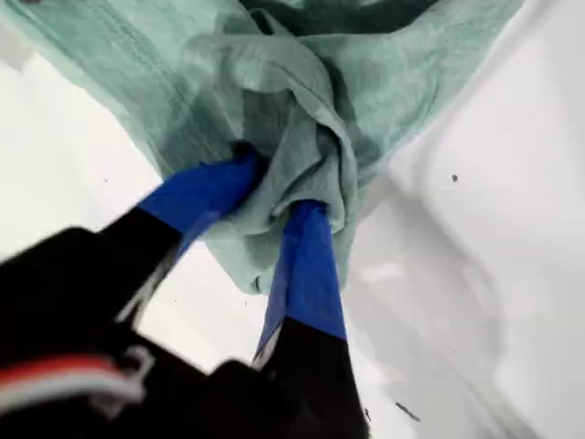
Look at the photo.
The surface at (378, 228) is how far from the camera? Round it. 20 centimetres
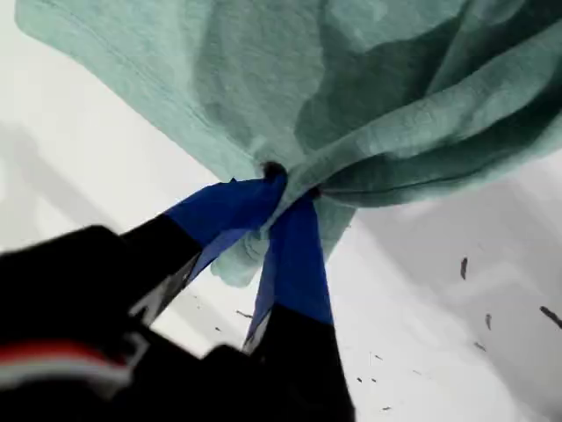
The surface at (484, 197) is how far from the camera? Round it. 14 centimetres
